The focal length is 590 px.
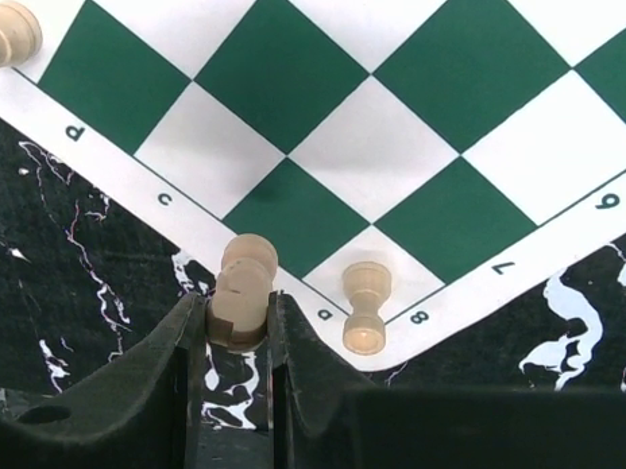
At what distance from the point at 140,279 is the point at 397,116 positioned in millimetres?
120

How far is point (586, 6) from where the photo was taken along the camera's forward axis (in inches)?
5.87

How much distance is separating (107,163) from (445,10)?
0.117 metres

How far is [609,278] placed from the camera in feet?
0.660

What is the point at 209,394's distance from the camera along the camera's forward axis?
0.879ft

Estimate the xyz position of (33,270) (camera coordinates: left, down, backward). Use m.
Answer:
(0.116, 0.015, -0.232)

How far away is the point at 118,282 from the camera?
23.0cm

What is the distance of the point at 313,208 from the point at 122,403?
12.6cm

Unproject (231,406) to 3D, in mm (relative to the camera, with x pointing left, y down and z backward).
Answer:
(39, 81, -272)

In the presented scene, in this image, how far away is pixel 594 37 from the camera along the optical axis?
0.154 m

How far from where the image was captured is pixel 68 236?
0.219 meters

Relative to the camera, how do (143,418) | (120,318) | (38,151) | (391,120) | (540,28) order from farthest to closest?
(120,318) > (38,151) > (391,120) > (540,28) > (143,418)

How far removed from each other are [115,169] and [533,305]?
15.3cm

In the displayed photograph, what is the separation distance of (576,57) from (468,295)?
0.290 ft

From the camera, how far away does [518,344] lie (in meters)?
0.225

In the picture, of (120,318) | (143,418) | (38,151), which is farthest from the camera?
(120,318)

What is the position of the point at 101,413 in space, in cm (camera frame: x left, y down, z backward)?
(2.7, 2.2, -7.1)

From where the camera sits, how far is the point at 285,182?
19.1 centimetres

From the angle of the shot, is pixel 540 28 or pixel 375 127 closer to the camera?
pixel 540 28

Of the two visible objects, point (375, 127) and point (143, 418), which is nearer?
point (143, 418)

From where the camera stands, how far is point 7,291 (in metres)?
0.243

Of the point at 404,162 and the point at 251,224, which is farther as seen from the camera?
the point at 251,224
